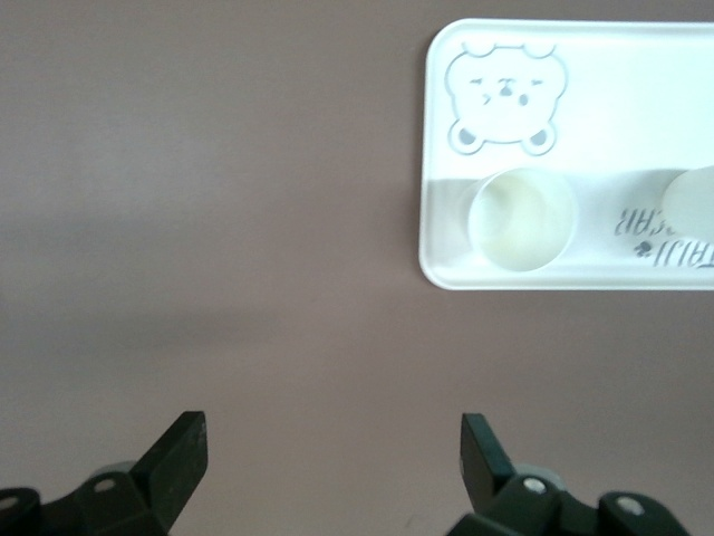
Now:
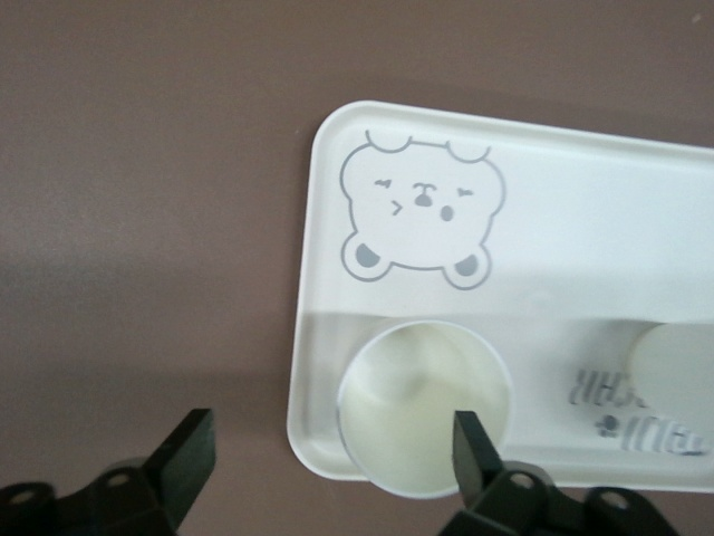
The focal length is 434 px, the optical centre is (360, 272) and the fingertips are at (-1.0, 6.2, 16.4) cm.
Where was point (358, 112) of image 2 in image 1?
[458, 28]
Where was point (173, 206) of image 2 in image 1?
[321, 118]
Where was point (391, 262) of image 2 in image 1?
[484, 140]
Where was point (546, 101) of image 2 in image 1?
out of view
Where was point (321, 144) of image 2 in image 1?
[432, 56]
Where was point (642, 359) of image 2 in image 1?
[671, 196]
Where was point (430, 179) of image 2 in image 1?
[510, 74]
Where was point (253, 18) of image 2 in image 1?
out of view
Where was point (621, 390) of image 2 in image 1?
[655, 222]
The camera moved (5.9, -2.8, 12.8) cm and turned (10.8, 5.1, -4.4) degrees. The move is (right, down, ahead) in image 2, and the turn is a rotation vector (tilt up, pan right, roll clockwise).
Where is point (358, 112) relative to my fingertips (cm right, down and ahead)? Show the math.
Same point in image 1: (458, 28)
Lens distortion: small
With the camera's turn undone = (458, 28) rotated by (-10.8, -5.1, 4.4) degrees = (426, 135)
Shift in x = 426 − 358 = 68 px
Pixels from centre = 426 − 360 = 66 px
Depth = (focal length × move right − pixels from centre × move ahead) ÷ shift = (434 × 5.9 − 66 × 12.8) ÷ 68 = (2560.6 − 844.8) ÷ 68 = 1715.8 ÷ 68 = 25.2 cm
Right of the camera = (x − centre x) × depth ÷ focal length = (358 − 360) × 25.2 ÷ 434 = -0.1 cm
Down from the camera = (y − centre y) × depth ÷ focal length = (112 − 272) × 25.2 ÷ 434 = -9.3 cm
From the fingertips = (right, down, depth) − fingertips = (-0.1, -9.3, 25.2) − (-1.0, 6.2, 16.4) = (0.9, -15.5, 8.8) cm
Between the fingers? no
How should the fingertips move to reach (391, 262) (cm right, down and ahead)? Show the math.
Same point in image 1: (484, 140)
Lens distortion: small
With the camera's turn undone = (484, 140) rotated by (-10.8, -5.1, 4.4) degrees = (446, 235)
Shift in x = 446 − 391 = 55 px
Pixels from centre = 446 − 360 = 86 px
Depth = (focal length × move right − pixels from centre × move ahead) ÷ shift = (434 × 5.9 − 86 × 12.8) ÷ 55 = (2560.6 − 1100.8) ÷ 55 = 1459.8 ÷ 55 = 26.5 cm
Right of the camera = (x − centre x) × depth ÷ focal length = (391 − 360) × 26.5 ÷ 434 = 1.9 cm
Down from the camera = (y − centre y) × depth ÷ focal length = (262 − 272) × 26.5 ÷ 434 = -0.6 cm
From the fingertips = (right, down, depth) − fingertips = (1.9, -0.6, 26.5) − (-1.0, 6.2, 16.4) = (2.9, -6.8, 10.1) cm
Between the fingers? no
